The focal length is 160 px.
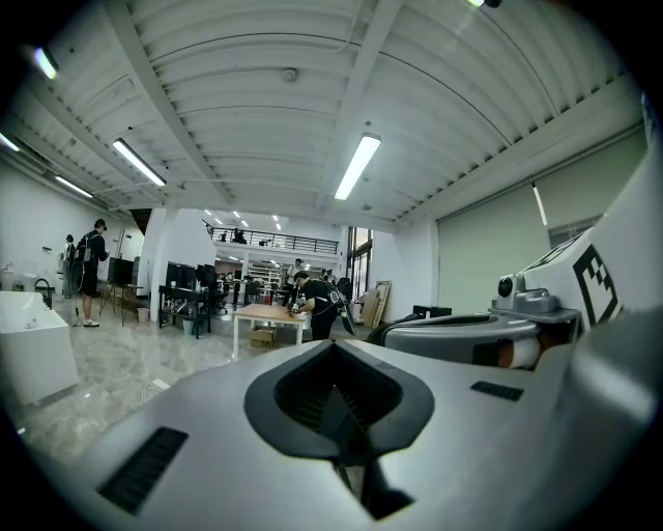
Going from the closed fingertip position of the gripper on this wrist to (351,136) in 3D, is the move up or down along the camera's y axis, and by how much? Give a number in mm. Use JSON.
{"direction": "up", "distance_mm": 1557}

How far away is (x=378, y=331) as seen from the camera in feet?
1.809

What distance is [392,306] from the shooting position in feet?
12.036

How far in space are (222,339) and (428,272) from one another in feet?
13.944

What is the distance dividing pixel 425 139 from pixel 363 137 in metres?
0.877

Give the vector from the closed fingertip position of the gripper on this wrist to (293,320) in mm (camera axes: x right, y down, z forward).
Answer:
(-555, 768, 2033)

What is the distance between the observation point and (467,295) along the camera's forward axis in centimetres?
203.8

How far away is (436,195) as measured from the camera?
94.93 inches

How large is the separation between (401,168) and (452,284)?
2117mm

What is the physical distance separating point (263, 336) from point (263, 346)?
0.689 ft

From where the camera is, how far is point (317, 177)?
238.6 cm

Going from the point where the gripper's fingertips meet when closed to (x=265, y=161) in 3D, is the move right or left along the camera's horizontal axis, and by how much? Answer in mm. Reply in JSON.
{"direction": "left", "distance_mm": 995}

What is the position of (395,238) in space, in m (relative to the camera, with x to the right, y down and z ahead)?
(1.644, -0.672, 3.872)

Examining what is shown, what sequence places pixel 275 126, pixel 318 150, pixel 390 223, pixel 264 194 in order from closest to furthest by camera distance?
pixel 275 126, pixel 318 150, pixel 264 194, pixel 390 223

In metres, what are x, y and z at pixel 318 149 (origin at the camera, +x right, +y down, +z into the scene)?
(-0.174, -1.498, 1.789)

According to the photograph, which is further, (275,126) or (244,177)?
(244,177)

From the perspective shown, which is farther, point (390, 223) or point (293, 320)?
point (390, 223)

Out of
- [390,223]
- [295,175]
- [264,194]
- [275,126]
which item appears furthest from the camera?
[390,223]

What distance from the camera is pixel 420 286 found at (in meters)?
2.864

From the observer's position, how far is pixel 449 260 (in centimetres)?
247.2

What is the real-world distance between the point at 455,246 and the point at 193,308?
202.10 inches

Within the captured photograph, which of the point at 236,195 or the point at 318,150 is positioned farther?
the point at 236,195

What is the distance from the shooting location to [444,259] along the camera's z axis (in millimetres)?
2572

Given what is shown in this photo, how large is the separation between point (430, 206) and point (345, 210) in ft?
5.956

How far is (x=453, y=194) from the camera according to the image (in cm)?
203.8

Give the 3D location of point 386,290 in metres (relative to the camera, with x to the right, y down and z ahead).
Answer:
(1.403, 0.689, 3.834)

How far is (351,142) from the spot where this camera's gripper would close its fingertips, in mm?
2179
